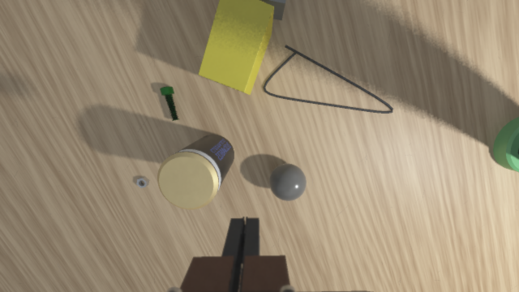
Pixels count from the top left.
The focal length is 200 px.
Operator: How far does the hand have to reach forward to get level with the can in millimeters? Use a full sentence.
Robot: Counting only the direction the gripper points, the can is ahead of the jaw tips by 92 millimetres.
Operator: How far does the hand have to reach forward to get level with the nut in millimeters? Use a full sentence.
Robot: Counting only the direction the gripper points, the nut is ahead of the jaw tips by 214 millimetres.
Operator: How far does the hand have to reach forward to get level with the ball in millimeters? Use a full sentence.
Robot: Counting only the direction the gripper points, the ball is ahead of the jaw tips by 157 millimetres.
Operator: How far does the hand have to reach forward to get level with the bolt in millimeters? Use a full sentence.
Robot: Counting only the direction the gripper points, the bolt is ahead of the jaw tips by 203 millimetres.
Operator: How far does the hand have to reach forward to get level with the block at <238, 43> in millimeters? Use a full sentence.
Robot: Counting only the direction the gripper points, the block at <238, 43> is ahead of the jaw tips by 127 millimetres.
